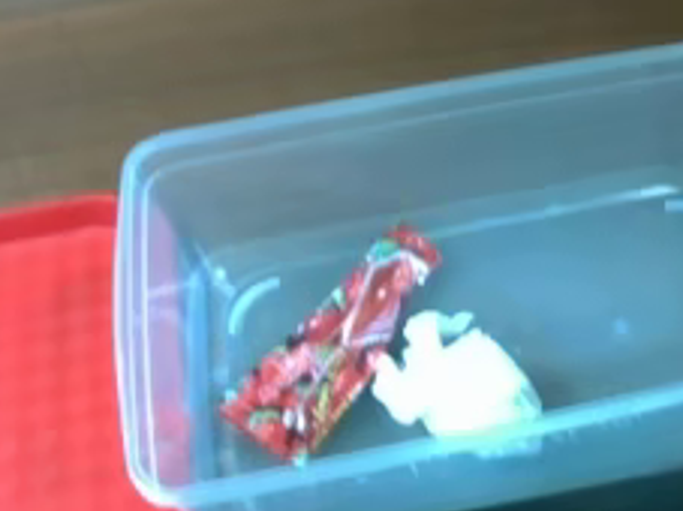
checking depth order, the spot at pixel (16,7) or the spot at pixel (513,278) nearer the camera?
The spot at pixel (513,278), it seems.
What's the distance from my viewpoint to the spot at pixel (633,377)? Round it.
Estimated at 46 cm.
Measure how far the spot at pixel (675,278) and the spot at pixel (16,7) are from each other. Round it.
The distance is about 47 cm.
Distance, the spot at pixel (513,278) to the spot at pixel (293,211)? Round it.
Looks like 12 cm.
Is the spot at pixel (452,43) or is the spot at pixel (675,278) the farther one from the camera?
The spot at pixel (452,43) is farther.
Measure the straight-line distance from the spot at pixel (434,350) to the spot at pixel (452,43). Round it.
Roughly 25 cm.
Say the depth of the spot at pixel (434,350). Round it.
The depth is 45 cm.
